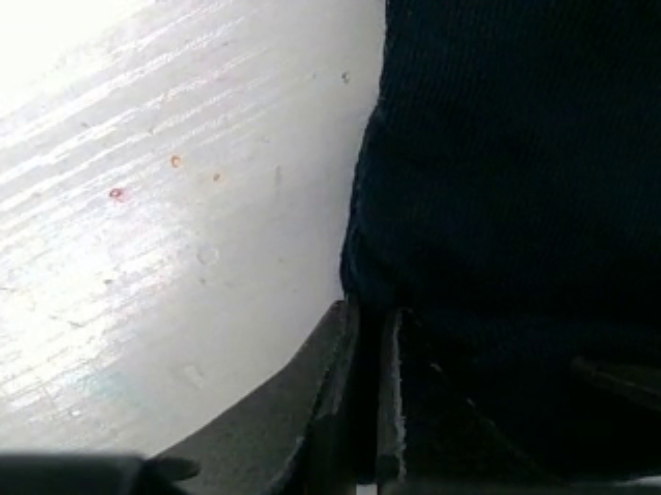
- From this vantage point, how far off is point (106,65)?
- 5.5 in.
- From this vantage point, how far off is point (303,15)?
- 5.4 in.
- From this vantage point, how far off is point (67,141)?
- 5.7 in.
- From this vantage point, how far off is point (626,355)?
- 5.6 in.
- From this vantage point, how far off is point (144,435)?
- 6.5 in.
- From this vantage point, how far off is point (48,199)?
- 5.8 in.
